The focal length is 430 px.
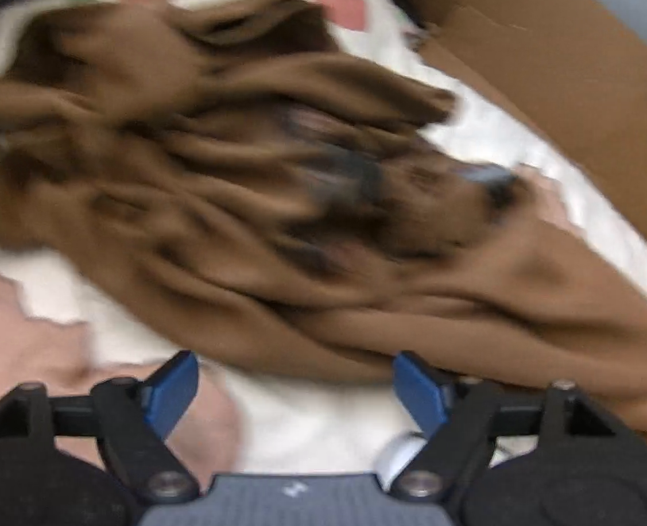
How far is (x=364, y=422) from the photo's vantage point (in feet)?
0.731

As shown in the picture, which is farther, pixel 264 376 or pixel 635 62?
pixel 635 62

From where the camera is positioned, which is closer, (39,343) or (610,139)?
(39,343)

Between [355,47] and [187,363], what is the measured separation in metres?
0.355

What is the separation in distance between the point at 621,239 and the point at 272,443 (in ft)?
1.565

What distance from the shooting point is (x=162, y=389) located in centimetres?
10.1

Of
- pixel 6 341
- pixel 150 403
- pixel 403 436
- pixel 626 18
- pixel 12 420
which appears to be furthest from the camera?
pixel 626 18

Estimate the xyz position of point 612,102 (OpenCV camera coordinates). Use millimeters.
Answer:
(428, -227, 477)

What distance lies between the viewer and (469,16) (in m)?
0.534

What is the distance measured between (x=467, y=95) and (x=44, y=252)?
1.495 feet

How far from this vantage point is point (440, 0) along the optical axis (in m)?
0.546

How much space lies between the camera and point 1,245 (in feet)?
0.594

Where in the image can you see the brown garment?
[276, 221]

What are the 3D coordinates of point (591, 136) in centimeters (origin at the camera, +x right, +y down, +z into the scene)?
(40.7, -18.4, 52.2)

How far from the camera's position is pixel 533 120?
1.903 feet

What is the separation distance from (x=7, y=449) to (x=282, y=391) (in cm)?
16.7

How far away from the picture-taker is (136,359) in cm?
19.4

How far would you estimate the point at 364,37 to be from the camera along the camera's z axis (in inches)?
14.98
